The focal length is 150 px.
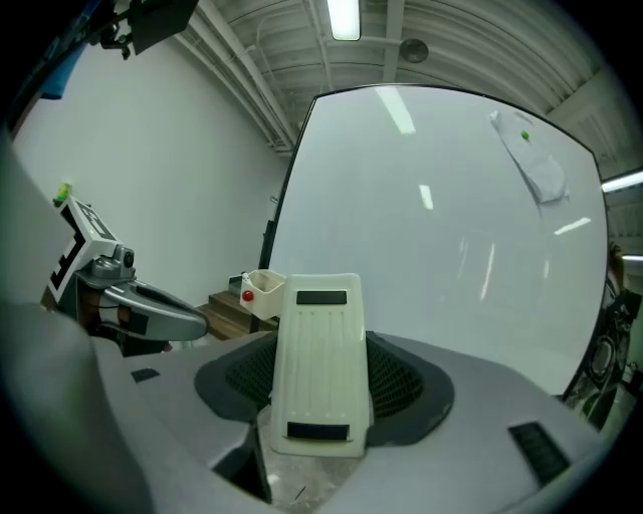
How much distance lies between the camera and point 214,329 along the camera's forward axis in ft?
4.171

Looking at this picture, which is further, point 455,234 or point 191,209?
point 191,209

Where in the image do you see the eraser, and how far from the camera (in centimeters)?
(319, 362), 7.4 centimeters

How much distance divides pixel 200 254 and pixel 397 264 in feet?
6.425

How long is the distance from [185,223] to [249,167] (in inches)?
45.65

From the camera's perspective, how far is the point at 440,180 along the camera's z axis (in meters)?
0.287

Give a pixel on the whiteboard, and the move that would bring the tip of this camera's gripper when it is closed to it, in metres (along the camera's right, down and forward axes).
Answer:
(432, 252), offset (0.252, -0.062, 0.189)

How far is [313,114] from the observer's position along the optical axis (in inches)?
18.32

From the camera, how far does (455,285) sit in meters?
0.269

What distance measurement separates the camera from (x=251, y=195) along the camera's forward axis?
2.043 meters

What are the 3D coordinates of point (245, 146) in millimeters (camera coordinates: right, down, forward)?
(-1012, -1466, 1630)

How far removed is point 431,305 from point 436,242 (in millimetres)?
142

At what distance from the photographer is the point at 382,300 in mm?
341

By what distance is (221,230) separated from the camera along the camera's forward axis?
171.0 centimetres

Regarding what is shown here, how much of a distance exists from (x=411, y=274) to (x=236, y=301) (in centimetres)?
202.9

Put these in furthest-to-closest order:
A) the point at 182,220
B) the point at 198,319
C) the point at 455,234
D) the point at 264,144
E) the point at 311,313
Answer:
1. the point at 264,144
2. the point at 182,220
3. the point at 455,234
4. the point at 198,319
5. the point at 311,313

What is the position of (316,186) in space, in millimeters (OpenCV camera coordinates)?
(-16, -215, 438)

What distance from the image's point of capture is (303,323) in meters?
0.085

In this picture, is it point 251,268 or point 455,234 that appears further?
point 251,268
